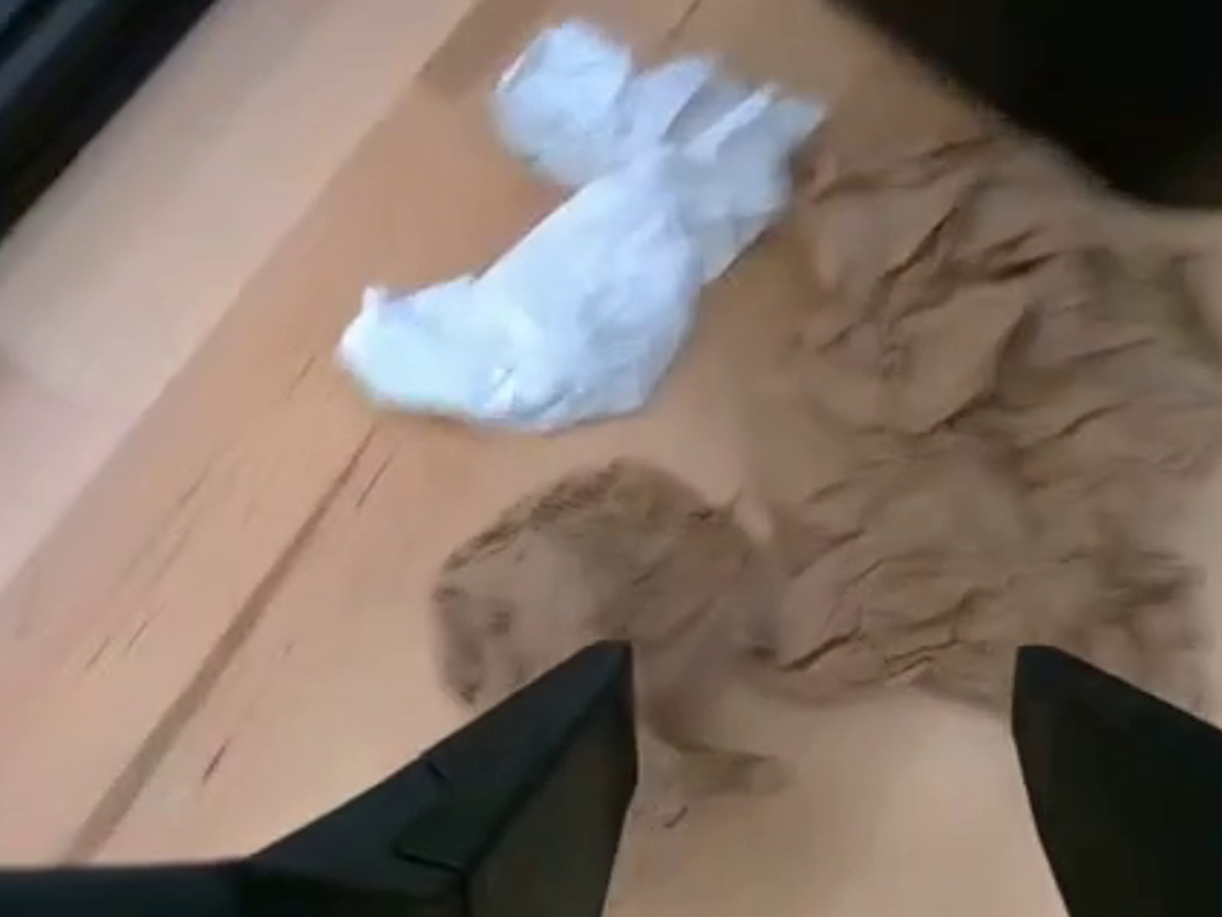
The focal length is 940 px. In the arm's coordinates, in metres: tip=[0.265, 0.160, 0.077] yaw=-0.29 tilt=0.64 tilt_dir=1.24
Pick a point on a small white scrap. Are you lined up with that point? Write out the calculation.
Small white scrap: at (531, 347)
Where the gripper would land, going straight down: (795, 742)
Error right in the picture ≈ -0.055 m
Error up in the picture ≈ 0.081 m
Picture right, in the arm's axes = (cos(yaw), sin(yaw)) = (cos(-0.29), sin(-0.29)) = (0.958, -0.286)
Picture up, in the arm's axes = (-sin(yaw), cos(yaw)) = (0.286, 0.958)
Move = error right * picture right + error up * picture up = -0.055 * (0.958, -0.286) + 0.081 * (0.286, 0.958) = (-0.030, 0.093) m
New position = tip + move = (0.265, 0.160) + (-0.030, 0.093) = (0.235, 0.253) m
Length of the move = sqrt((-0.030)^2 + 0.093^2) = 0.098 m
Lined up (within 0.02 m)? 0.098 >= 0.02, so no
